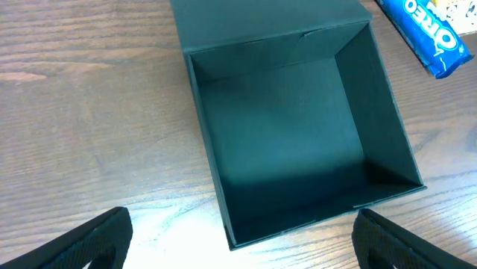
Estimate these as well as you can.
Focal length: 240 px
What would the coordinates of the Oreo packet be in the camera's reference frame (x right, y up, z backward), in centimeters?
25.8, 11.8, -31.4
